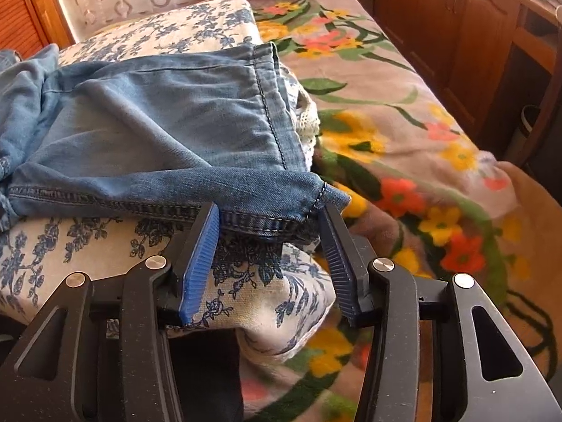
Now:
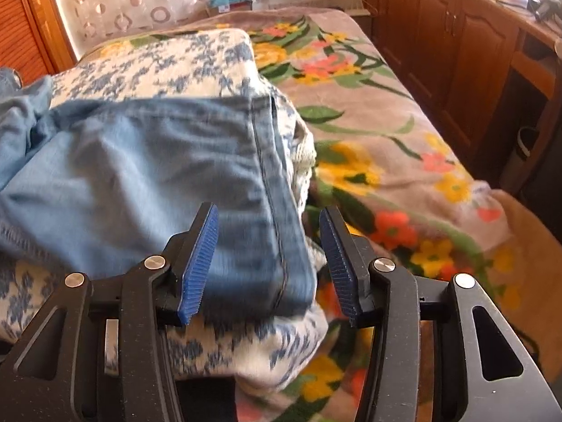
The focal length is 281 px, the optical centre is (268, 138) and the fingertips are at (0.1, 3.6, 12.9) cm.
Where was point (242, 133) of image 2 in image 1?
[243, 77]
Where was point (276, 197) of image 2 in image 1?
[282, 137]
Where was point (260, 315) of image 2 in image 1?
[265, 255]
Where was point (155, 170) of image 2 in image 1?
[156, 118]
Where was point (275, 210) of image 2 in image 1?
[282, 148]
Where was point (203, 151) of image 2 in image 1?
[205, 96]
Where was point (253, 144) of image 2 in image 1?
[255, 86]
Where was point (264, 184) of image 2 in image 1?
[269, 123]
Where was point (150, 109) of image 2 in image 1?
[152, 65]
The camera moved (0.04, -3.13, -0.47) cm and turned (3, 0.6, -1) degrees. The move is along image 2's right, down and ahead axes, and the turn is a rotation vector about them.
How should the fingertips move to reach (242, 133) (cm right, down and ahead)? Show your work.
Same point in image 1: (243, 77)
Lens distortion: small
Without the rotation = (243, 77) rotated by (-3, -0.6, 1) degrees = (241, 92)
Disparity in y = 92 - 133 = -41 px
Pixels from centre = 92 - 138 = -46 px
Depth = (focal length * move down - pixels from centre * move ahead) / disparity = (281 * (-3.13) - (-46) * (-0.47)) / (-41) = (-879.53 - 21.62) / (-41) = -901.15 / (-41) = 22.0 cm
Right of the camera = (x - centre x) * depth / focal length = (242 - 268) * 22.0 / 281 = -2.0 cm
Down from the camera = (y - centre y) * depth / focal length = (133 - 138) * 22.0 / 281 = -0.4 cm
From the fingertips = (right, down, depth) - fingertips = (-2.0, -0.4, 22.0) - (0.1, 3.6, 12.9) = (-2.1, -4.0, 9.1) cm
Would closing now pinch that exact spot? no
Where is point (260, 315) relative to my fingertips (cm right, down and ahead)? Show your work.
Same point in image 1: (265, 255)
Lens distortion: too large to triangulate
Depth by eye ~ 12.8 cm
Right of the camera ~ -0.5 cm
Down from the camera ~ 9.4 cm
From the fingertips = (right, down, depth) - fingertips = (-0.5, 9.4, 12.8) - (0.1, 3.6, 12.9) = (-0.6, 5.8, -0.1) cm
Would closing now pinch that exact spot? no
